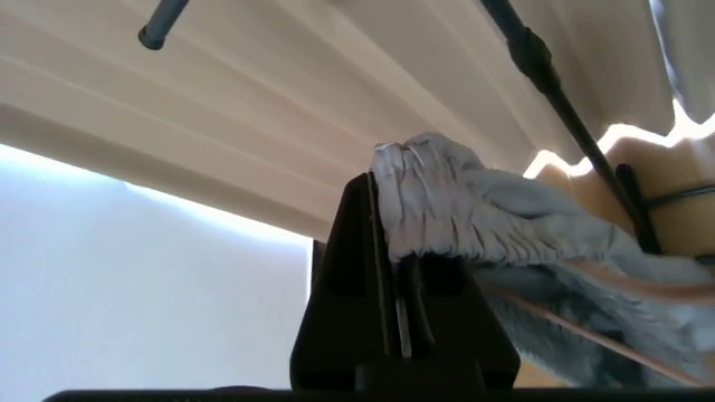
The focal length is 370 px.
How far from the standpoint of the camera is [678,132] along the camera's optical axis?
89.2cm

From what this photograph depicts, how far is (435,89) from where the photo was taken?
30.60 inches

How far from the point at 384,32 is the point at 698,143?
2.828ft

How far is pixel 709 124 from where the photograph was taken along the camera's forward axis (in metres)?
0.877

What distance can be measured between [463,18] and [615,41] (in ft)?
0.953

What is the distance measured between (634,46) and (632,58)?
0.033 m

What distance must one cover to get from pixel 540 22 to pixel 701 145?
624mm

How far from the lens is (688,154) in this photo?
0.909 meters

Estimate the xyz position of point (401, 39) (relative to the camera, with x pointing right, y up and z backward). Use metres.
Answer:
(0.088, 0.294, -0.663)

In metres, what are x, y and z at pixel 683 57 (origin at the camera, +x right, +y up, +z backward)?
(0.627, 0.272, -0.685)

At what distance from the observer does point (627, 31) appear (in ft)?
2.047

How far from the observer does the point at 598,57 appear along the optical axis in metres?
0.689

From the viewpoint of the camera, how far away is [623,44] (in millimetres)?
649

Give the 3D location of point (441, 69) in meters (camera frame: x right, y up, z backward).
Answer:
(0.176, 0.261, -0.724)

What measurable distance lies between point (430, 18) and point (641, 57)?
41.5cm

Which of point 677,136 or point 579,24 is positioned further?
point 677,136

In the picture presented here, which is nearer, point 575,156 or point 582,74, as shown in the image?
point 582,74

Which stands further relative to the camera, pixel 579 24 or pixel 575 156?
pixel 575 156

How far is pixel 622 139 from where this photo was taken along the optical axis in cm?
92.4

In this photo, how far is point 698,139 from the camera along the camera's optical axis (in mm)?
905

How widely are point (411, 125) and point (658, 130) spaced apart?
606mm
